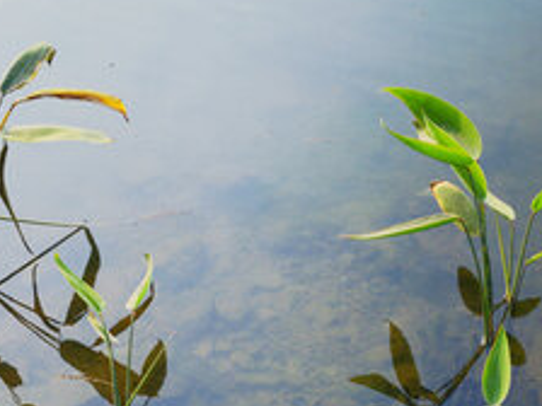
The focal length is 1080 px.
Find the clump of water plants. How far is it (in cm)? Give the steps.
Pixel: (477, 199)
Edge pixels: (405, 88), (519, 296)
Size in the image = √((519 − 405)² + (296 − 88)²) = 237 px
Actual size ≈ 31.3 cm
Depth = focal length × actual size / size in the image = 1080 × 31.3 / 237 = 142.6 cm
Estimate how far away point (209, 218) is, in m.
1.886
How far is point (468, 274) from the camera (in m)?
1.728
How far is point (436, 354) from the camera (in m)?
1.580
